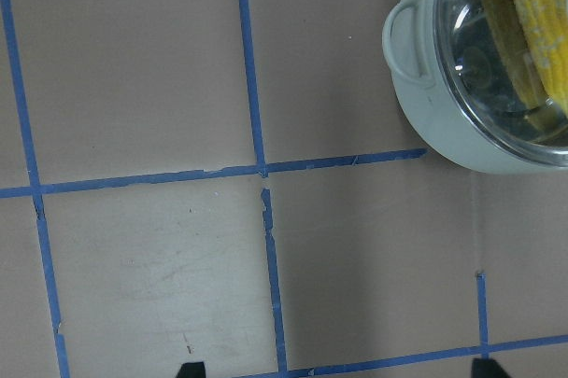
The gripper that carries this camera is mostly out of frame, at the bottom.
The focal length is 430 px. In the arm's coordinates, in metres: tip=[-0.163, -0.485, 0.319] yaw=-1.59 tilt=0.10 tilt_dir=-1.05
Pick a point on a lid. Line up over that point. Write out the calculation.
Lid: at (518, 64)
Going straight down, the gripper lands at: (290, 249)
Offset right in the image ≈ 0.230 m
Offset up in the image ≈ 0.187 m
Image right, in the arm's axes = (cos(yaw), sin(yaw)) = (cos(-1.59), sin(-1.59)) = (-0.019, -1.000)
Image up, in the arm's axes = (-sin(yaw), cos(yaw)) = (1.000, -0.019)
Move = offset right × image right + offset up × image up = 0.230 × (-0.019, -1.000) + 0.187 × (1.000, -0.019) = (0.183, -0.234) m
Goal = tip + move = (-0.163, -0.485) + (0.183, -0.234) = (0.020, -0.719) m
Length of the move = √(0.183² + (-0.234)²) = 0.297 m
Lined up already (within 0.02 m)? 0.297 ≥ 0.02, so no
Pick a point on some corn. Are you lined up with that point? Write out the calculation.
Corn: at (561, 57)
Going straight down, the gripper lands at: (290, 249)
Offset right in the image ≈ 0.247 m
Offset up in the image ≈ 0.183 m
Image right, in the arm's axes = (cos(yaw), sin(yaw)) = (cos(-1.59), sin(-1.59)) = (-0.019, -1.000)
Image up, in the arm's axes = (-sin(yaw), cos(yaw)) = (1.000, -0.019)
Move = offset right × image right + offset up × image up = 0.247 × (-0.019, -1.000) + 0.183 × (1.000, -0.019) = (0.178, -0.250) m
Goal = tip + move = (-0.163, -0.485) + (0.178, -0.250) = (0.015, -0.735) m
Length of the move = √(0.178² + (-0.250)²) = 0.307 m
Lined up (within 0.02 m)? 0.307 ≥ 0.02, so no
